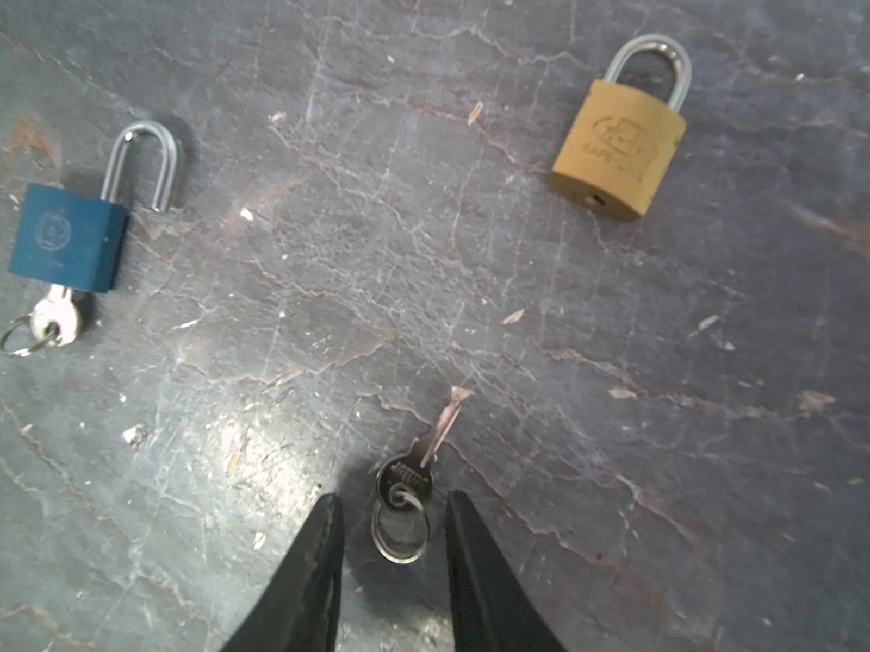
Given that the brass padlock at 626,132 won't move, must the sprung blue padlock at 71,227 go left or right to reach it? right
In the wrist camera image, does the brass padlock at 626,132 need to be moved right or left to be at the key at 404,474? left
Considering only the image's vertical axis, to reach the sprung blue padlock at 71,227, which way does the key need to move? up
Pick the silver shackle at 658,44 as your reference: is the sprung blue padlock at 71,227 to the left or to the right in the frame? left
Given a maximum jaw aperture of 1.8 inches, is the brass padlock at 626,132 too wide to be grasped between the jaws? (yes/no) no
